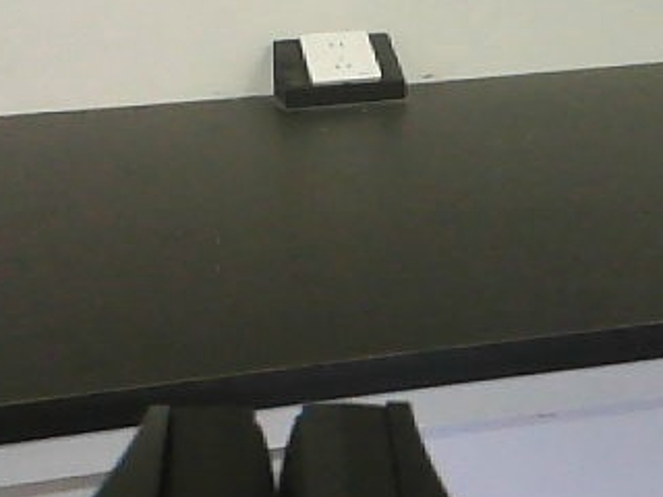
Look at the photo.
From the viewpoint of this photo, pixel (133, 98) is 120.5 centimeters away.
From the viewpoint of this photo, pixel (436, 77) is 128.8 centimeters away.
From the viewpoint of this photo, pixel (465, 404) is 60.2 centimeters away.
